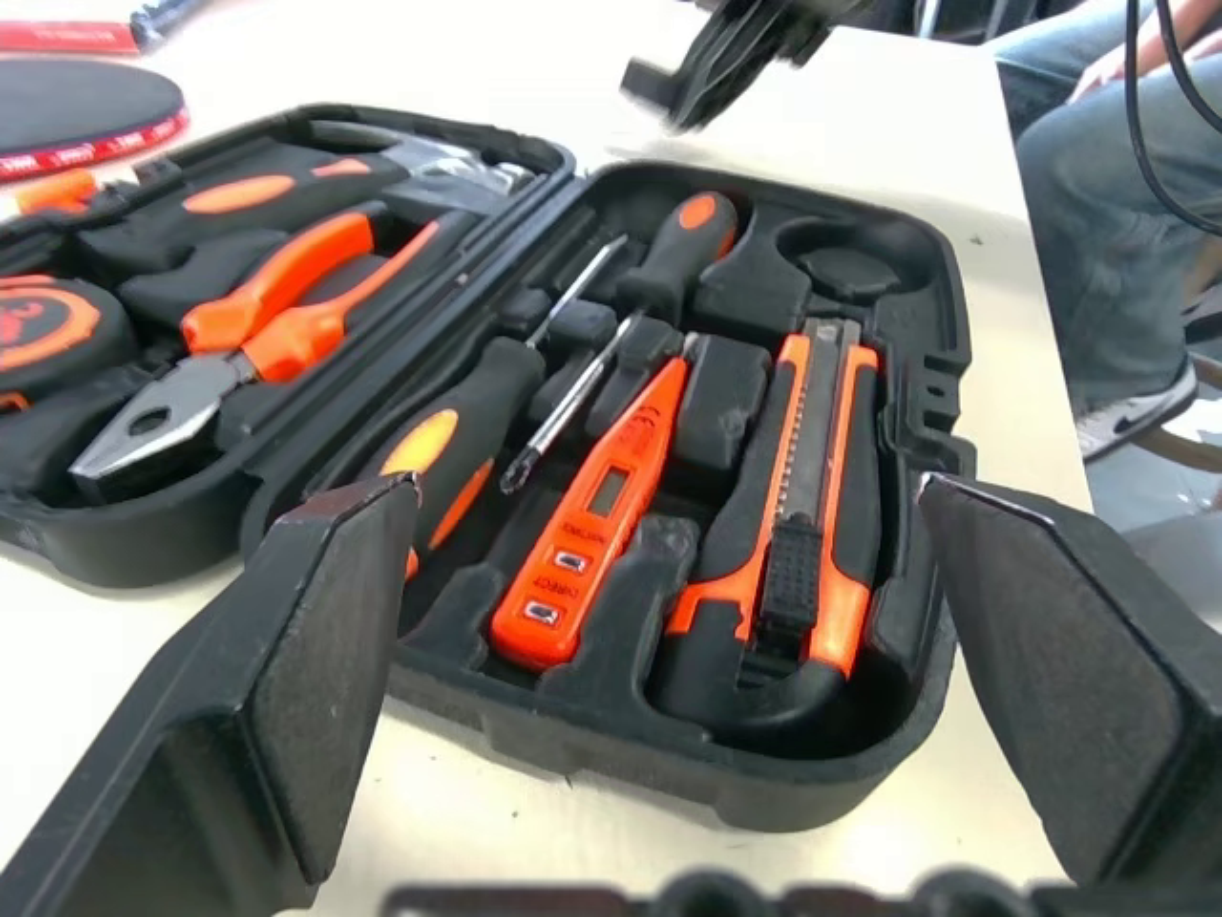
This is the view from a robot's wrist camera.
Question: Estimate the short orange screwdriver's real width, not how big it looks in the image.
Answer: 1.8 cm

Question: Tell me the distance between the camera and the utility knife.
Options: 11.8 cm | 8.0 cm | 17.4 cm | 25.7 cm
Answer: 17.4 cm

